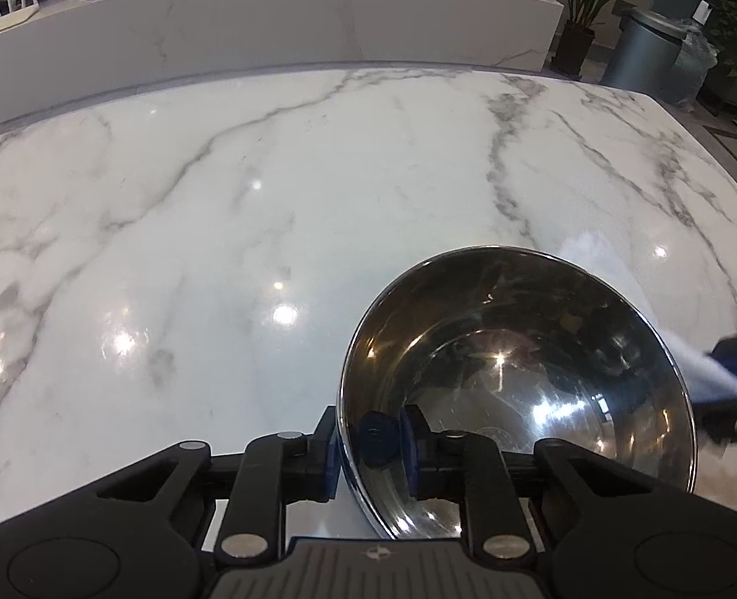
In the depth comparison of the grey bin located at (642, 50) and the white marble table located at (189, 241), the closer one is the white marble table.
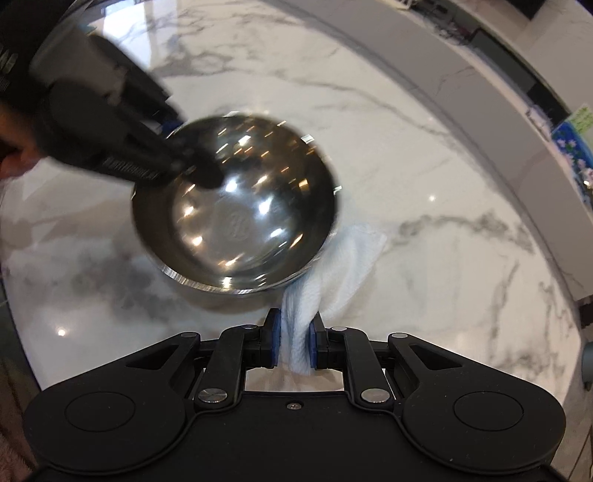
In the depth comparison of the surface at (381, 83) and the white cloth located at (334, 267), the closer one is the white cloth located at (334, 267).
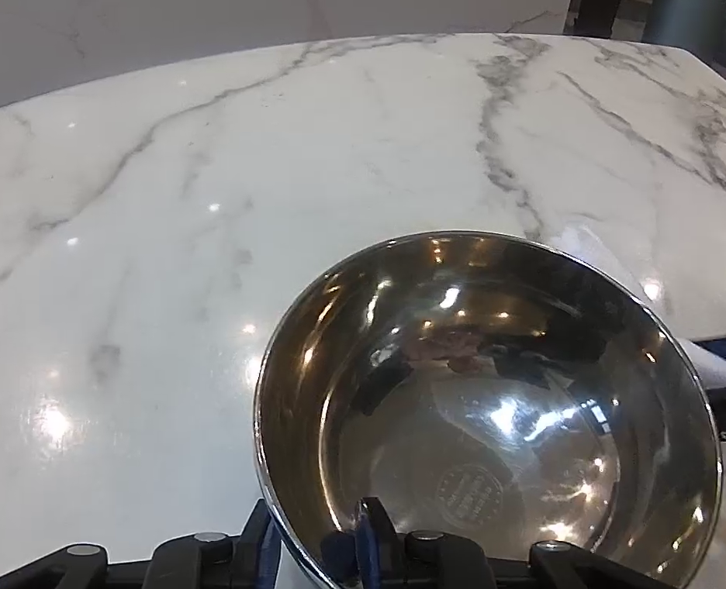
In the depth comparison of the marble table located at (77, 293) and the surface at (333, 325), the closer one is the surface at (333, 325).
